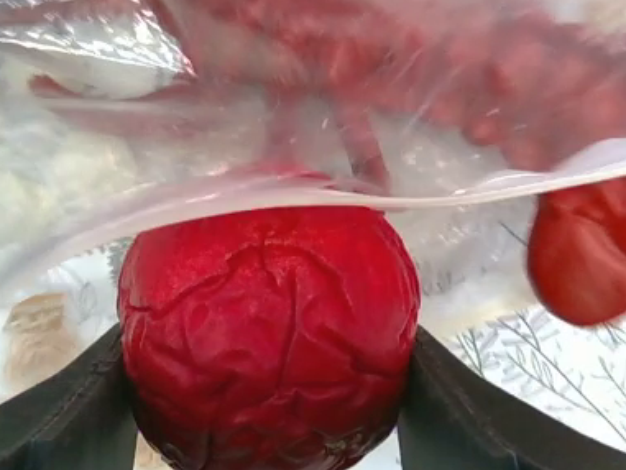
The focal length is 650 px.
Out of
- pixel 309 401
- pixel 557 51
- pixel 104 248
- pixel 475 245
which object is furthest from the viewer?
pixel 104 248

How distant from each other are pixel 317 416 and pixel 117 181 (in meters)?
0.122

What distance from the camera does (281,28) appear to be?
18.6 centimetres

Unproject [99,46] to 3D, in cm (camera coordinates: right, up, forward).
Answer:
(-6.5, 5.7, 19.5)

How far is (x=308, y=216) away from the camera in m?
0.116

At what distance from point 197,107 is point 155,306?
0.101 meters

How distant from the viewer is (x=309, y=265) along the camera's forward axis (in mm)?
110

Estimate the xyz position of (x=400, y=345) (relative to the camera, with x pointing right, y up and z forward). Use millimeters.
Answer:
(16, -20, 117)

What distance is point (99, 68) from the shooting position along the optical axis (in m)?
0.197

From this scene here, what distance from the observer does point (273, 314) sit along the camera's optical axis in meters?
0.106

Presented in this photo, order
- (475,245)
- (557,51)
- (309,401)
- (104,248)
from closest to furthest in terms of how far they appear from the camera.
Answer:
1. (309,401)
2. (557,51)
3. (475,245)
4. (104,248)

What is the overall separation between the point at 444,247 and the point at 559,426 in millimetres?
118

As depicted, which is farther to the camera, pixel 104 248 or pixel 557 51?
pixel 104 248

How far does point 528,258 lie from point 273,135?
8.7cm

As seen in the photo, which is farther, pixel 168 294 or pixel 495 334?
pixel 495 334

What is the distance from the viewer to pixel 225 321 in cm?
10.6

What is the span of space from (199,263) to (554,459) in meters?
0.063

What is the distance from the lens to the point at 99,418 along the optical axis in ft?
0.324

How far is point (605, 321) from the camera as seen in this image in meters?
0.182

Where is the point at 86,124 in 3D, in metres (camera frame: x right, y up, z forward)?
(-0.072, 0.035, 0.203)

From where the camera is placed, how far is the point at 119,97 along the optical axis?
200 mm

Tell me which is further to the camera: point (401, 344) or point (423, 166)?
point (423, 166)

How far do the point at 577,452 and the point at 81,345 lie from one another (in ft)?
0.634
